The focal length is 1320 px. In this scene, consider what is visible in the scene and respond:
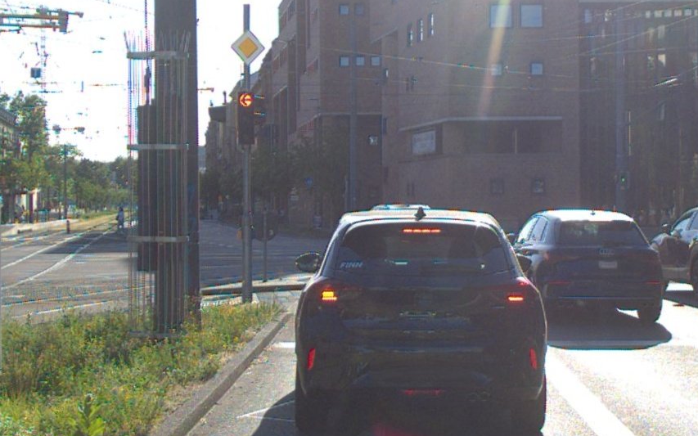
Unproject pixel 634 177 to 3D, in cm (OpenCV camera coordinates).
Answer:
(1660, -228, 7567)

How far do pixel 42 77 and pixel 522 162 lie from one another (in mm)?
39904

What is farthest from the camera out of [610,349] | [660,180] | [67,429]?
[660,180]

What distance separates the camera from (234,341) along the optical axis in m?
13.3

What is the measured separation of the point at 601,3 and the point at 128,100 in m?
67.3

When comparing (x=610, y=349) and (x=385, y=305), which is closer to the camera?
(x=385, y=305)

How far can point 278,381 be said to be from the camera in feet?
37.3

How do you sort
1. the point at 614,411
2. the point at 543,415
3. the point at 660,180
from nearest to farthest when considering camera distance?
the point at 543,415 → the point at 614,411 → the point at 660,180

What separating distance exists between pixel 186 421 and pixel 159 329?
5.21m

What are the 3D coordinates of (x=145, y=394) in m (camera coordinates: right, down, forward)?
(-1.45, 1.20, 9.66)

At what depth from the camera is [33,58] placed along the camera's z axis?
42422 mm

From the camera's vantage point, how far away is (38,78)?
42.6 m

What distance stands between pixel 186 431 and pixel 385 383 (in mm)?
1314

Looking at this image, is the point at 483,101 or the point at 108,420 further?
the point at 483,101

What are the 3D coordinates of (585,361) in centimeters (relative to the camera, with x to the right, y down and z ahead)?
(230, 134, 1273)

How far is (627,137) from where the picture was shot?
227 feet

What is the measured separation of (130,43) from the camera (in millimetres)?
13784

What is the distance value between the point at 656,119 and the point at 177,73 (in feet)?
211

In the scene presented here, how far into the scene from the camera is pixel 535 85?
77.2 m

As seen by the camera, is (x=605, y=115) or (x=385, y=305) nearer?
(x=385, y=305)

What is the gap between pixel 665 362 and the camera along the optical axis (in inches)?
499

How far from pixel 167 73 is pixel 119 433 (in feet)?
20.2

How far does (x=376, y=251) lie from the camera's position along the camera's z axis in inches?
344
